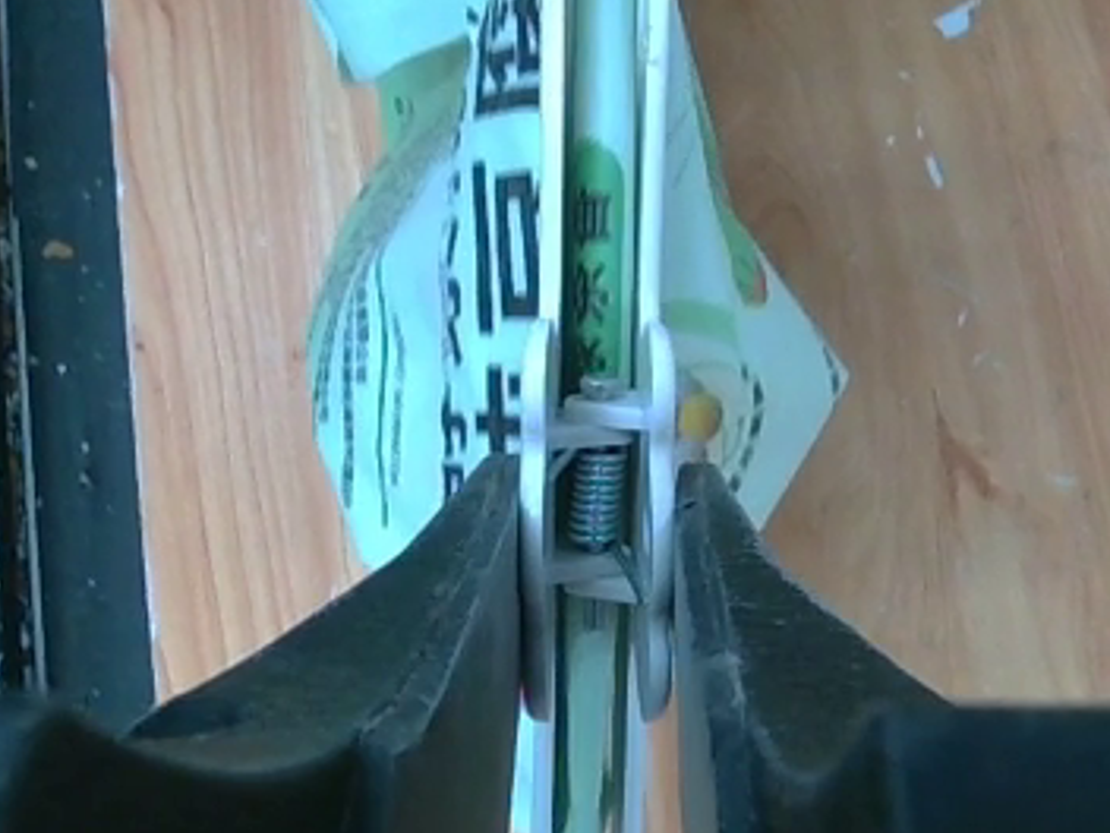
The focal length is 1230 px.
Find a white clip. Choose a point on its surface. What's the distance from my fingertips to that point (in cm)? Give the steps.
Where the fingertips would meet: pixel (603, 495), depth ~ 14.9 cm
White clip: pixel (597, 418), depth ~ 14.2 cm
Forward = object depth - fingertip depth = 14.2 - 14.9 = -0.7 cm
Right of the fingertips ~ 0.0 cm
Down from the fingertips ~ -1.0 cm
Straight-line distance = sqrt(forward**2 + right**2 + down**2) = sqrt((-0.7)**2 + 0.0**2 + (-1.0)**2) = 1.2 cm
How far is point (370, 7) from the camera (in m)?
0.224
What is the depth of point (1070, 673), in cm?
28.5
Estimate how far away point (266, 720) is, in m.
0.073
